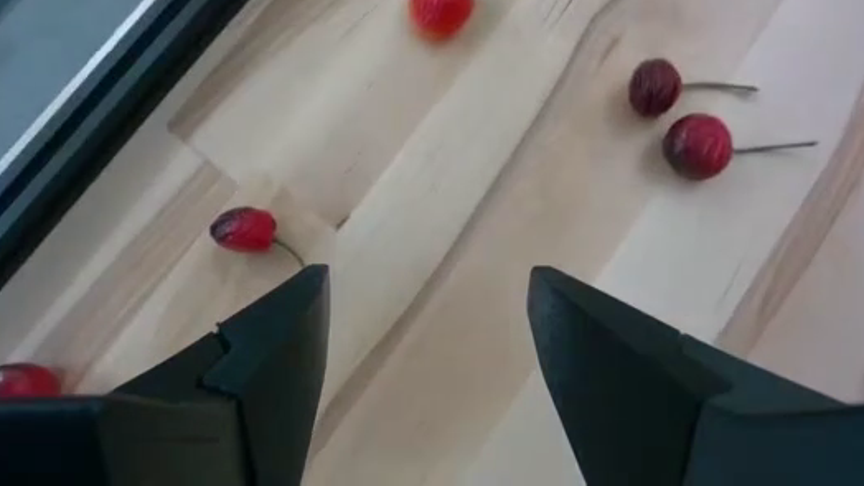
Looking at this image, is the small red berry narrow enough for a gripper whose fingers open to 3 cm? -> yes
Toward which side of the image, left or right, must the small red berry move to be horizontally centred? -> right
